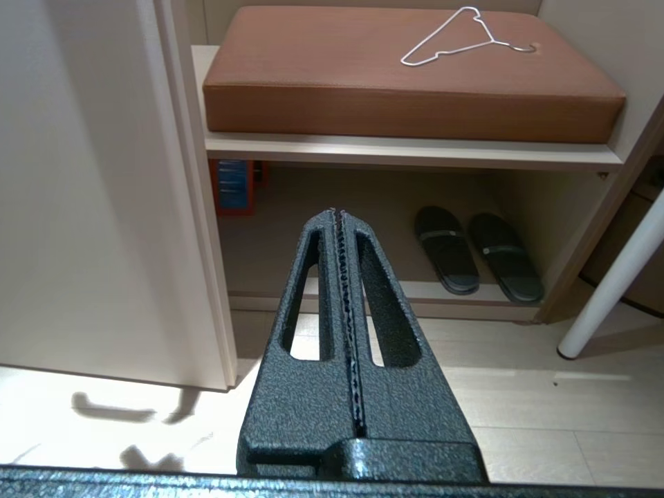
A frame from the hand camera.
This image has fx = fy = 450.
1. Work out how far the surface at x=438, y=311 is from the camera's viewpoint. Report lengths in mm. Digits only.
1044
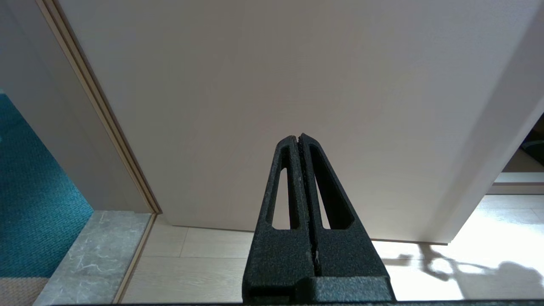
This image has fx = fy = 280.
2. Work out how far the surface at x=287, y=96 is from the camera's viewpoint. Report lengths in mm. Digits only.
601
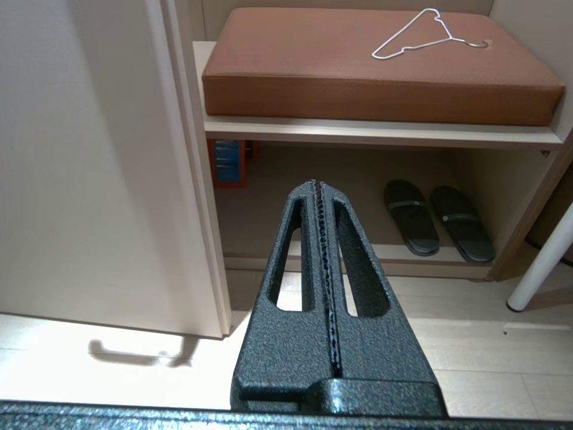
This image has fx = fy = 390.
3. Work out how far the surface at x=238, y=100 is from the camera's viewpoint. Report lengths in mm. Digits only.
759
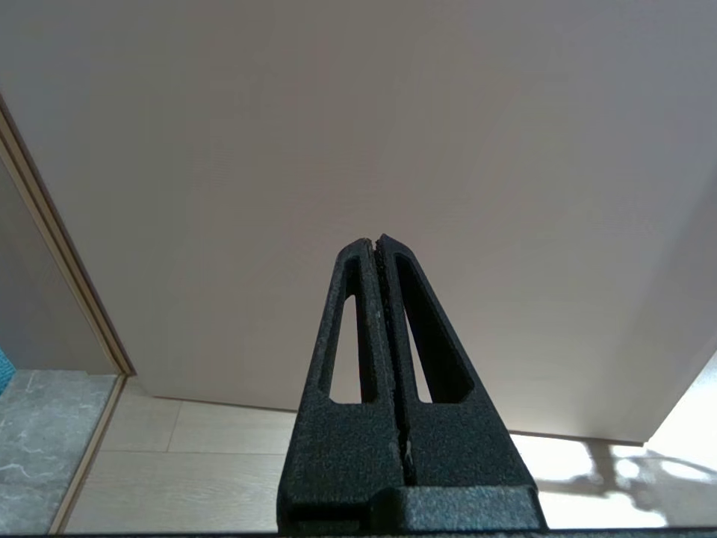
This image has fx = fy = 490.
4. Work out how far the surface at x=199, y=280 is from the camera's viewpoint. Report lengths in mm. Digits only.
743
